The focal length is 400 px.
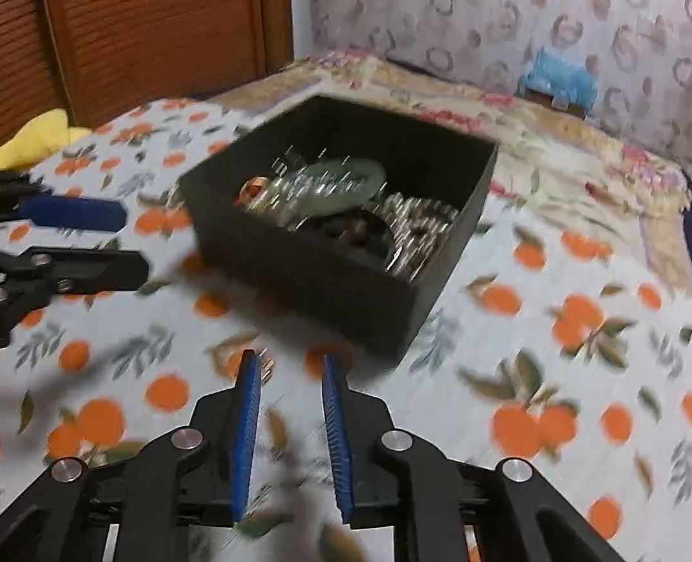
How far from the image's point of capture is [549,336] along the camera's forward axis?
18.7 cm

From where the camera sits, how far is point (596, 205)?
2.572ft

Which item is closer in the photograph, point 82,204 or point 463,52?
point 82,204

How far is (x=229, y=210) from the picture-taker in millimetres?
166

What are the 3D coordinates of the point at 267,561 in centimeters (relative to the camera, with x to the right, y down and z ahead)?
(-2.5, 10.4, 11.7)

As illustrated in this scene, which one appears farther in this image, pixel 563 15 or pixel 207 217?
pixel 563 15

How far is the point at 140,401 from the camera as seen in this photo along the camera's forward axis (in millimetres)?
157

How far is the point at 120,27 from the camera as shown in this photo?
2.284ft

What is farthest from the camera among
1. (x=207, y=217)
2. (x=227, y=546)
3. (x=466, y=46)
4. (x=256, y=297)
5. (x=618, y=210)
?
(x=466, y=46)

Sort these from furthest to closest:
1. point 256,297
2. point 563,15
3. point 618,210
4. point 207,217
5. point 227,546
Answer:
point 563,15
point 618,210
point 256,297
point 207,217
point 227,546

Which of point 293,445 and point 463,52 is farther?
point 463,52

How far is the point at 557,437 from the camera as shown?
151 millimetres

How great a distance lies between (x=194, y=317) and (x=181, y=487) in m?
0.137

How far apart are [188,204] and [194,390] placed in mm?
91

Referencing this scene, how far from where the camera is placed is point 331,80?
3.746ft

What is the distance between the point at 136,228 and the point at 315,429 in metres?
0.181

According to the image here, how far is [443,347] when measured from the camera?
0.602 ft

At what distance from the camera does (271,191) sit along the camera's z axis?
0.219 meters

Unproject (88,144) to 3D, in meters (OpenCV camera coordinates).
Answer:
(-0.266, -0.144, 0.332)

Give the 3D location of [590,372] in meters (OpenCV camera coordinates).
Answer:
(0.128, 0.047, 0.172)

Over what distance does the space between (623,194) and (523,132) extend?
35.0cm

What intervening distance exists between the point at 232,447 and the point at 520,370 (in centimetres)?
14.6

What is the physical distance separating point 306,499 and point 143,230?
0.198 meters
